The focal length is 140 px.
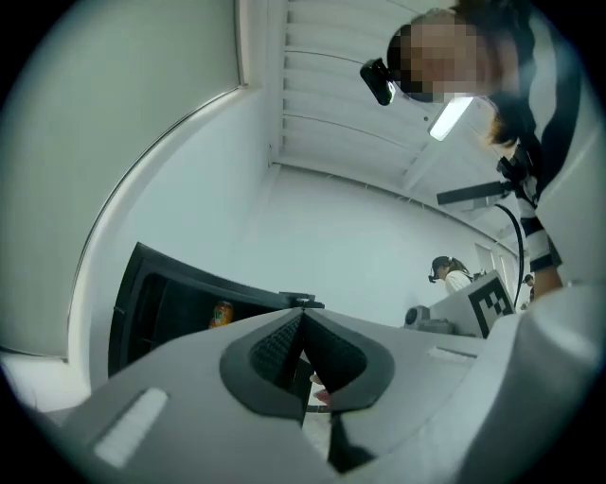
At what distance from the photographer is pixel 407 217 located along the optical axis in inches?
70.31

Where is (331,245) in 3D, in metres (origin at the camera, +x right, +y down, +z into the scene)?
(0.303, 0.060, 1.482)

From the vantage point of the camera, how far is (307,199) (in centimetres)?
165.8

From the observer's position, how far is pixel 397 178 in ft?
5.84

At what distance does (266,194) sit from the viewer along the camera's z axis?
5.207ft

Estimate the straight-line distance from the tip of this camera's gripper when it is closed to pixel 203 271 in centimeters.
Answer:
21.0

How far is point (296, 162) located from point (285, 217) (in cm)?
81.1

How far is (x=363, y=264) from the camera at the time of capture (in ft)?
4.76

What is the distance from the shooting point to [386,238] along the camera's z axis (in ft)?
5.28

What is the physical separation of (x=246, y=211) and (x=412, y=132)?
82.16 inches

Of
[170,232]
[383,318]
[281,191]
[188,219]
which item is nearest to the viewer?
[170,232]

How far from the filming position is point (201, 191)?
0.68 m

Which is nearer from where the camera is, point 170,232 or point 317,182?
point 170,232

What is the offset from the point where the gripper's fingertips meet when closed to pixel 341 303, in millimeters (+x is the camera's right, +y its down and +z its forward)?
(359, 566, 1168)

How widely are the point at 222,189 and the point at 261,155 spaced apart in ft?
2.54

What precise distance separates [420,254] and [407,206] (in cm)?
75.9

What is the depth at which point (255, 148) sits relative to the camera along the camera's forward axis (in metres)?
1.21

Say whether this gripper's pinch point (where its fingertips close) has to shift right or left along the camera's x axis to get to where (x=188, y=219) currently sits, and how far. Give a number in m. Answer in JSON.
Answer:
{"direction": "left", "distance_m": 0.611}

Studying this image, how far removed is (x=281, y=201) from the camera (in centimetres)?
160.1

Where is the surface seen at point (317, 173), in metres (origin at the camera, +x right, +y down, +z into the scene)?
(0.200, -0.910, 1.851)

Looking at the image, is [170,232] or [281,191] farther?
[281,191]

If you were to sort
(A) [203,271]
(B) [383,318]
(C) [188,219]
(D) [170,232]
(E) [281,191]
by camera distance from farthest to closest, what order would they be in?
1. (E) [281,191]
2. (B) [383,318]
3. (C) [188,219]
4. (D) [170,232]
5. (A) [203,271]

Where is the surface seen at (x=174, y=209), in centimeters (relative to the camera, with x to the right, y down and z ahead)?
(-59.2, -14.0, 52.2)

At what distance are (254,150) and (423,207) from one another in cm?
258.9

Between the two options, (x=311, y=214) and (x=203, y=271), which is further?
(x=311, y=214)

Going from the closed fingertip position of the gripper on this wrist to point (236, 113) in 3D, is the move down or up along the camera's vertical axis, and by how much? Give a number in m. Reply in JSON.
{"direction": "up", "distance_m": 0.911}

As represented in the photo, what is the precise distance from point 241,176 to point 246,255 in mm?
729
